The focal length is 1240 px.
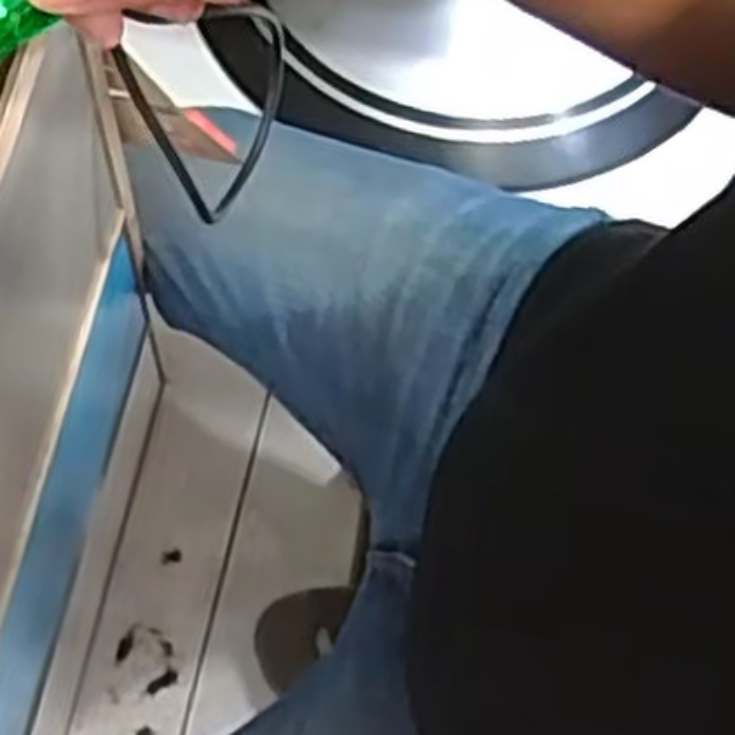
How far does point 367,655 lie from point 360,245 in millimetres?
223

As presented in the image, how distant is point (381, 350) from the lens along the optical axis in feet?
2.30

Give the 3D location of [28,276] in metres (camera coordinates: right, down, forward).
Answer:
(-0.214, -0.056, 0.766)

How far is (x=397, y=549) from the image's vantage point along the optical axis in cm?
65.5

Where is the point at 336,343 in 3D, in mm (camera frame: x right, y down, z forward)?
(-19, -15, 721)

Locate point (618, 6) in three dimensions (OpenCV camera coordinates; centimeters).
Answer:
(7.9, -11.6, 40.4)

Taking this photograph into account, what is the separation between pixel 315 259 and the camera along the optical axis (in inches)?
28.91

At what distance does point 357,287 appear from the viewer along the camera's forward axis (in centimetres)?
71.9

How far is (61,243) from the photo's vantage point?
2.514ft

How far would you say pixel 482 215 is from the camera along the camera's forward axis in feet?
2.39

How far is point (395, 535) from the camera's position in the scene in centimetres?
66.1

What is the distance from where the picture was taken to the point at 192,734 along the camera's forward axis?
119.5 cm

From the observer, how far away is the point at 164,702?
3.914 ft
